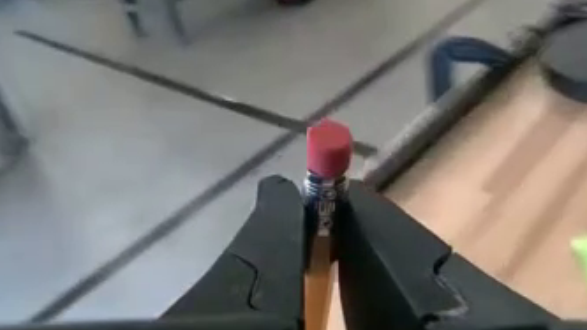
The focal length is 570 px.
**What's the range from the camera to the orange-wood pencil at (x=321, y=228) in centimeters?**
8 cm

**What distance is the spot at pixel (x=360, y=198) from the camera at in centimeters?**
10 cm

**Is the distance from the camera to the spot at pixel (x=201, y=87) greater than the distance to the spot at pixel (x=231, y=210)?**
yes

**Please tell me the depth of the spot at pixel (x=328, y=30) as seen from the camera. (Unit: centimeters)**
319 cm

